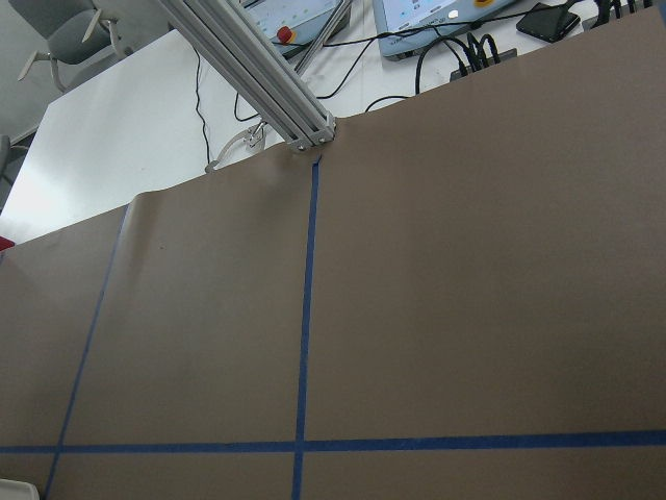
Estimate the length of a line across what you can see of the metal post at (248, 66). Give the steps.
Actual size: about 6.6 cm
Endpoints: (230, 84), (271, 44)
Size in the image = sqrt((271 - 230)^2 + (84 - 44)^2) = 57 px
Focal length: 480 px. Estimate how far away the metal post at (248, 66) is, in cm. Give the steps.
Depth = focal length * actual size / size in the image = 480 * 6.6 / 57 = 55.6 cm
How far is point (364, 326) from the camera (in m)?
0.490
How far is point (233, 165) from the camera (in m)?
0.726
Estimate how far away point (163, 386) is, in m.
0.603
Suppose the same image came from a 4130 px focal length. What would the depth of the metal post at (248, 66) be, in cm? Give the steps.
Depth = focal length * actual size / size in the image = 4130 * 6.6 / 57 = 478.2 cm
